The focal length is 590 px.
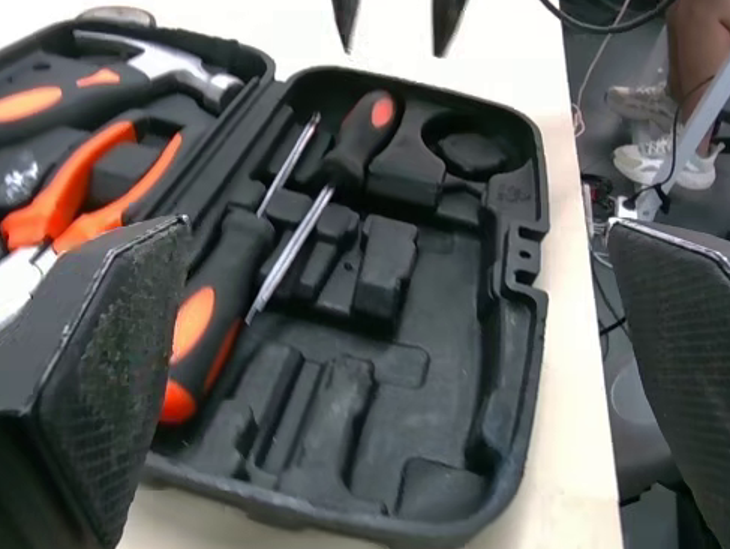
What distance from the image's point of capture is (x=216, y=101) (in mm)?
305

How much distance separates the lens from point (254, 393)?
0.672ft

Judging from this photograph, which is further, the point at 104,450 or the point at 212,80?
the point at 212,80

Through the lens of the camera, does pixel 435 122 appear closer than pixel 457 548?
No

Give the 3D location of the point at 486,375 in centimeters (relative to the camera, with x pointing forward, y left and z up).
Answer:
(22.6, -4.7, -3.9)

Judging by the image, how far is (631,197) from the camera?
163.8 cm

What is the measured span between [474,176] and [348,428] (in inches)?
6.13

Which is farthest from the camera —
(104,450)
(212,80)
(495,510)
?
(212,80)

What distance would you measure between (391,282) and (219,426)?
0.09 meters

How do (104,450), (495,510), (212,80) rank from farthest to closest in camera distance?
(212,80) → (495,510) → (104,450)

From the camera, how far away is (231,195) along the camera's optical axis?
0.838ft

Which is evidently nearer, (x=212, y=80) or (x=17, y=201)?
(x=17, y=201)

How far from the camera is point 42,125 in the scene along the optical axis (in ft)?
0.90

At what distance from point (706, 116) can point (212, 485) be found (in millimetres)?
1526

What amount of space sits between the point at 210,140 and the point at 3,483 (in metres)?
0.24

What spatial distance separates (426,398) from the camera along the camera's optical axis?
0.737ft

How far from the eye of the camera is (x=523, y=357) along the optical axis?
0.21 meters

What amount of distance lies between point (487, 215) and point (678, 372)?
0.660 ft

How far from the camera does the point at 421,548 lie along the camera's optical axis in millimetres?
174

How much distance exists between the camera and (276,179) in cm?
27.4

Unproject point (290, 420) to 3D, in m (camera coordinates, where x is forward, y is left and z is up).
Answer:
(0.204, 0.026, -0.050)

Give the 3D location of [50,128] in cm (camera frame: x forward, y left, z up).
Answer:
(27.6, 14.8, 6.9)

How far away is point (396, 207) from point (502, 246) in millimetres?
58
